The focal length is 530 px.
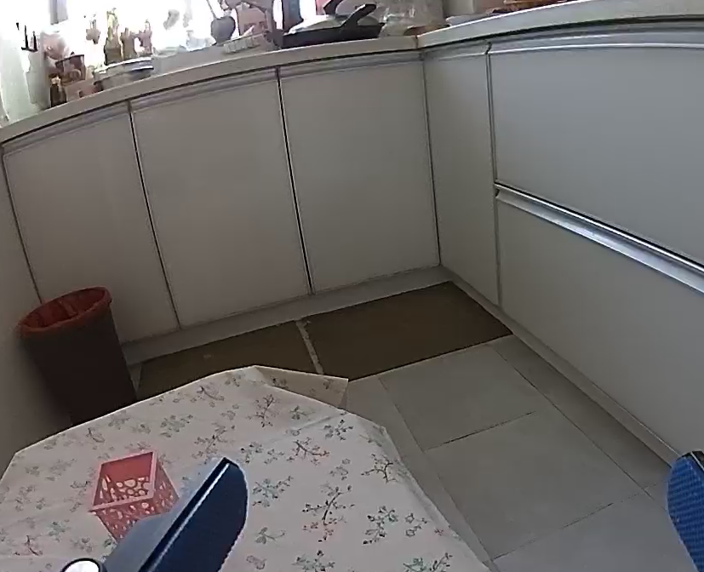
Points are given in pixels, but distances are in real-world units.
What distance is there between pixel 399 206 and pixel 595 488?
3.158ft

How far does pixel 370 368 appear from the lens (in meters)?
1.271

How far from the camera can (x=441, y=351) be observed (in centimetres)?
128.7

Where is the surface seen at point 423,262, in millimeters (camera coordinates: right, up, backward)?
(216, 71, -1585)

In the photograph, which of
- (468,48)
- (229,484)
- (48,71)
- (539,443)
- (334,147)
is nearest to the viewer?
(229,484)

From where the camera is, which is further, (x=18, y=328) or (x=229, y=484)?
(x=18, y=328)

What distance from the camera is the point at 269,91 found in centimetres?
129.9

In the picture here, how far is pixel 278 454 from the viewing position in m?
0.626

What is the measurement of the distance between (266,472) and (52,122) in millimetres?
1103

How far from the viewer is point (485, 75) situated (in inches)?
40.92

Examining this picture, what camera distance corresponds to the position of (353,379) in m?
1.241

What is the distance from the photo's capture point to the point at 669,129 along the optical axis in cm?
57.4

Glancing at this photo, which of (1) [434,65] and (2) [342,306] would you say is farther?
(2) [342,306]

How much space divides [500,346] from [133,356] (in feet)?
3.447

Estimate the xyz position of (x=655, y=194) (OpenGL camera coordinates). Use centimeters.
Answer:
(41.5, 13.5, -63.6)

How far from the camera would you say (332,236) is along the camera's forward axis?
1.487m

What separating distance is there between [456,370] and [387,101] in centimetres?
74.4

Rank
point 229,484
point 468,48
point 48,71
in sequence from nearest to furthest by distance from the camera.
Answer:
1. point 229,484
2. point 468,48
3. point 48,71

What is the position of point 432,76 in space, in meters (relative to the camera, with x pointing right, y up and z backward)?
(0.195, 0.565, -1.321)

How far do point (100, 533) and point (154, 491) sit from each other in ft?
0.513

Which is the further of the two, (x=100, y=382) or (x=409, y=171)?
(x=409, y=171)

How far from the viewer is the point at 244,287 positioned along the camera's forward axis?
4.849 feet

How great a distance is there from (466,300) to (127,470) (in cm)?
117.3
